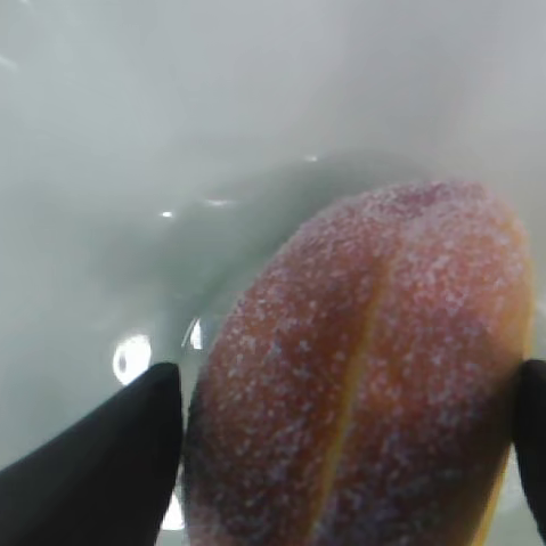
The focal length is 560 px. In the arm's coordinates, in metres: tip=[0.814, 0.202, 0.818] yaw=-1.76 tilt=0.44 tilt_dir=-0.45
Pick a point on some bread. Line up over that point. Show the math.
Bread: pixel (371, 342)
Where the gripper would land: (347, 401)
Offset right in the picture: about 0.000 m
Offset up in the picture: about 0.015 m
Picture right, in the arm's axes = (cos(yaw), sin(yaw)) = (cos(-1.76), sin(-1.76)) = (-0.188, -0.982)
Picture up, in the arm's axes = (-sin(yaw), cos(yaw)) = (0.982, -0.188)
Move = offset right * picture right + offset up * picture up = 0.000 * (-0.188, -0.982) + 0.015 * (0.982, -0.188) = (0.015, -0.003) m
Target = tip + move = (0.814, 0.202) + (0.015, -0.003) = (0.829, 0.199) m
Distance to move = sqrt(0.015^2 + (-0.003)^2) = 0.015 m
Lined up before moving (within 0.02 m)? 0.015 < 0.02, so yes
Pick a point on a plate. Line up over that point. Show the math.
Plate: pixel (315, 91)
Where the gripper would land: (347, 401)
Offset right in the picture: about -0.006 m
Offset up in the picture: about 0.071 m
Picture right, in the arm's axes = (cos(yaw), sin(yaw)) = (cos(-1.76), sin(-1.76)) = (-0.188, -0.982)
Picture up, in the arm's axes = (-sin(yaw), cos(yaw)) = (0.982, -0.188)
Move = offset right * picture right + offset up * picture up = -0.006 * (-0.188, -0.982) + 0.071 * (0.982, -0.188) = (0.071, -0.007) m
Target = tip + move = (0.814, 0.202) + (0.071, -0.007) = (0.885, 0.195) m
Distance to move = sqrt(0.071^2 + (-0.007)^2) = 0.071 m
Lined up before moving (within 0.02 m)? 0.071 >= 0.02, so no
